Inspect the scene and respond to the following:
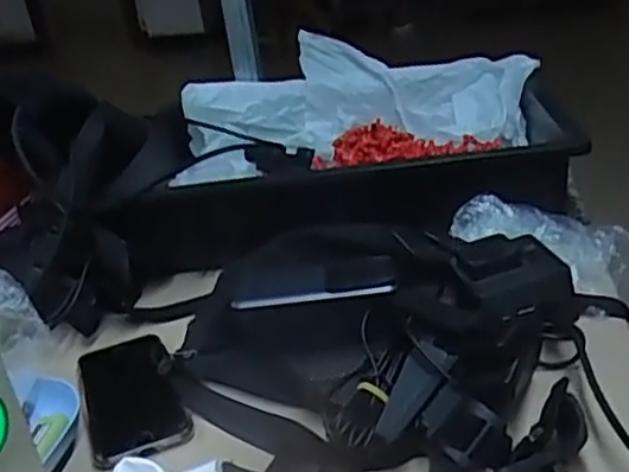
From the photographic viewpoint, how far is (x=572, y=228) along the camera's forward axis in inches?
24.79

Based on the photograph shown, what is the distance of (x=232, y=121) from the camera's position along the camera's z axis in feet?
3.144

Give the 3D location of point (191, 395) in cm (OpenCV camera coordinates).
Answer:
(-8.9, 11.6, 53.9)

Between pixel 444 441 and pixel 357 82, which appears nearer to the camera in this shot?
pixel 444 441

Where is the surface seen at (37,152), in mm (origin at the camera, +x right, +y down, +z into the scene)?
(-268, -81, 717)

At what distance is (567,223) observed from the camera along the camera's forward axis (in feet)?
2.068

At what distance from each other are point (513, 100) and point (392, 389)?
1.399 ft

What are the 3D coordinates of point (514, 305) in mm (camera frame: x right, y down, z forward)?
(141, 49, 523)

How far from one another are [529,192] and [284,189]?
218 millimetres

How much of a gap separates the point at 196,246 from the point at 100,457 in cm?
25.6

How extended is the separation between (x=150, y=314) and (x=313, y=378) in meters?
0.193

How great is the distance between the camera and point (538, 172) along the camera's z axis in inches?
24.73

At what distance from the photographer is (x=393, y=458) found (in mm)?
431

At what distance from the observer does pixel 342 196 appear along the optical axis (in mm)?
661

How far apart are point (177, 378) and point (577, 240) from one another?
13.38 inches

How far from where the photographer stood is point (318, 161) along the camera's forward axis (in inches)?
33.87

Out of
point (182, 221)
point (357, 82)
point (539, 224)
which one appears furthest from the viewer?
point (357, 82)

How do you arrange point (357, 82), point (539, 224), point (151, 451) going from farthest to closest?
point (357, 82) → point (539, 224) → point (151, 451)

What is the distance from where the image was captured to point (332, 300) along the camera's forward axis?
1.814 feet

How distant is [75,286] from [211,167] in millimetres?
327

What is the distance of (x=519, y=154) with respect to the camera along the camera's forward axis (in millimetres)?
617

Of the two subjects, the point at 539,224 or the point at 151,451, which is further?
the point at 539,224

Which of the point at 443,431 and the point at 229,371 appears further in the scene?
the point at 229,371
